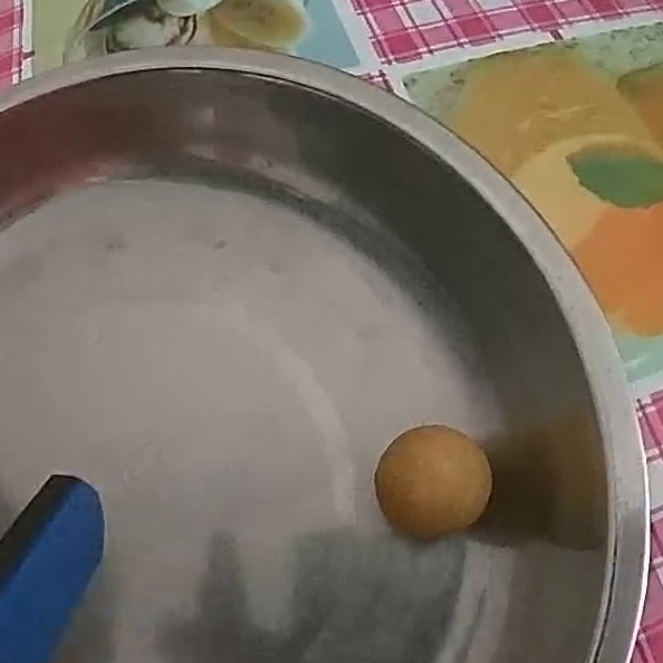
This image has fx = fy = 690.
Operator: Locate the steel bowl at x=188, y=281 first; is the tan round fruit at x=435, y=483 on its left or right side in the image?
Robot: Right
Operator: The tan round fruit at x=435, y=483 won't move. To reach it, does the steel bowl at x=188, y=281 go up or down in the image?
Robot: Down
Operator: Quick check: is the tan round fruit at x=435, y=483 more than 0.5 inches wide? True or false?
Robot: True
